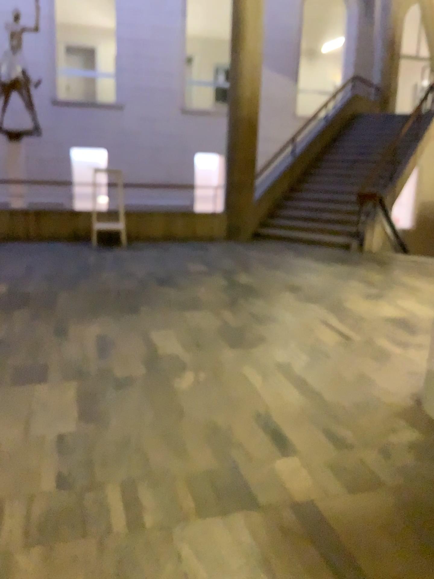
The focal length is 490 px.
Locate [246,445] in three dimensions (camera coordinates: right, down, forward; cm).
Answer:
(15, 81, 245)

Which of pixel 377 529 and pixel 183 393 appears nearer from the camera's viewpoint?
pixel 377 529

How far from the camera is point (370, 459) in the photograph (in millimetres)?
2393

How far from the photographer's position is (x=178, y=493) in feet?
6.85

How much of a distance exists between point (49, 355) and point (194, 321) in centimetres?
131

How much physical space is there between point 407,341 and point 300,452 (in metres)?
1.99

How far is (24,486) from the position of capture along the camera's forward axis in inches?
82.8

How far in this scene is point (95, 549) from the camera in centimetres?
178

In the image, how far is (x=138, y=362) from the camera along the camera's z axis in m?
3.42

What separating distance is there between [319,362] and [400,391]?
0.61m

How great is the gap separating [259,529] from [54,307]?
3.21 meters

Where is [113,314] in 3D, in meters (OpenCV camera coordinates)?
(-0.92, 0.28, 4.41)

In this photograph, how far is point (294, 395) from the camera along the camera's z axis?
9.90 feet

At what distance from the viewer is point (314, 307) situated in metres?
4.85

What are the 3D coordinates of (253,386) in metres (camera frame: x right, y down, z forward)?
(0.24, 0.66, 3.12)

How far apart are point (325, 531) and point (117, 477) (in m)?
0.91

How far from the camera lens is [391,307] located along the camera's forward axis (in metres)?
4.88

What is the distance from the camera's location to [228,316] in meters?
4.51

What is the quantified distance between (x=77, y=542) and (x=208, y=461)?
70cm

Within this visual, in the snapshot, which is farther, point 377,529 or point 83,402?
point 83,402
